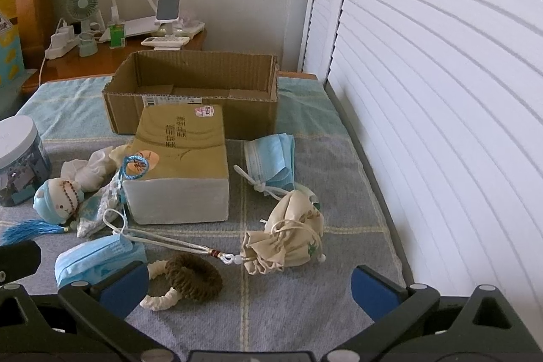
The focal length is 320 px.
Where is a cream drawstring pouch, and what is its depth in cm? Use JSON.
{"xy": [287, 239], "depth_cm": 23.9}
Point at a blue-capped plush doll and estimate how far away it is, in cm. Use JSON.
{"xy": [56, 199], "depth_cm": 26.9}
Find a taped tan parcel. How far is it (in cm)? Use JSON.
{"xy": [181, 165], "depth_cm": 27.5}
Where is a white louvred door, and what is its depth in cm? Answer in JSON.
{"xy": [452, 114], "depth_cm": 22.5}
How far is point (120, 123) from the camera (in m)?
0.390
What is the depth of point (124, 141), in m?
0.399
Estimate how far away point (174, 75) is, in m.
0.471
